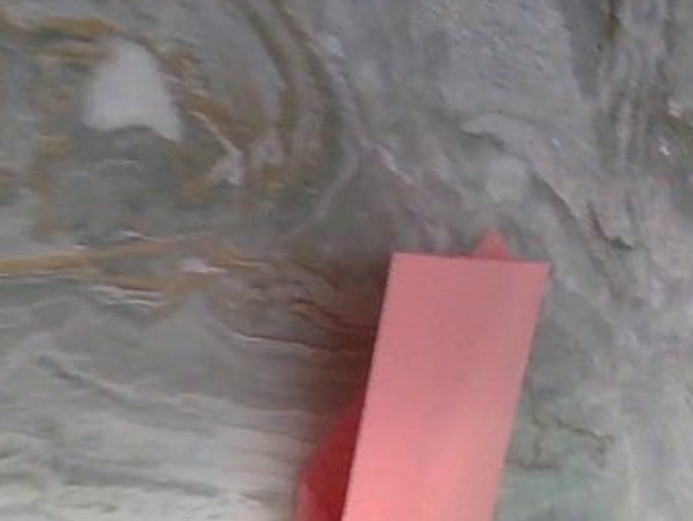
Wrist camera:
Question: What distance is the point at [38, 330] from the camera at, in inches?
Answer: Somewhere near 5.7 in.

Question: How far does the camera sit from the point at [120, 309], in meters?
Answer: It's 0.158 m away.

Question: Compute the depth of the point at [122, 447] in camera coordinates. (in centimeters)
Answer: Roughly 16.0 cm from the viewpoint.

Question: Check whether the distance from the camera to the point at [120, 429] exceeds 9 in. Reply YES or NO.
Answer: NO.

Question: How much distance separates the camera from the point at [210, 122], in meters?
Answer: That's 0.172 m.

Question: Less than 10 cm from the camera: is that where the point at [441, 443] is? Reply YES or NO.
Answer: NO.

